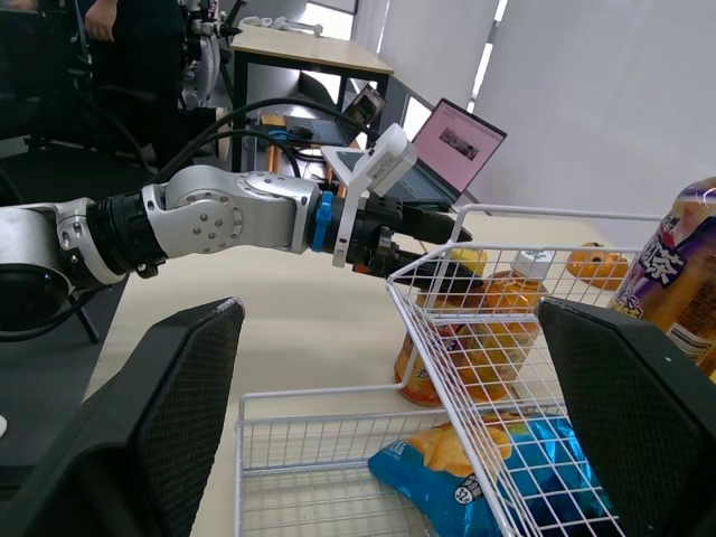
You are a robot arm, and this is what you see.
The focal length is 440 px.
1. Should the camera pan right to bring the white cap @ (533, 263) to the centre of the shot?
Yes
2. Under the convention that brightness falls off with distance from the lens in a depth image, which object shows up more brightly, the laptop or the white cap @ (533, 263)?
The white cap
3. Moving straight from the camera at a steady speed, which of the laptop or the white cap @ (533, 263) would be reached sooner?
The white cap
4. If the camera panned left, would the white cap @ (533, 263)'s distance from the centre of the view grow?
Yes
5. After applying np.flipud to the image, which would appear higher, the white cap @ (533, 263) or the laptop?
The white cap
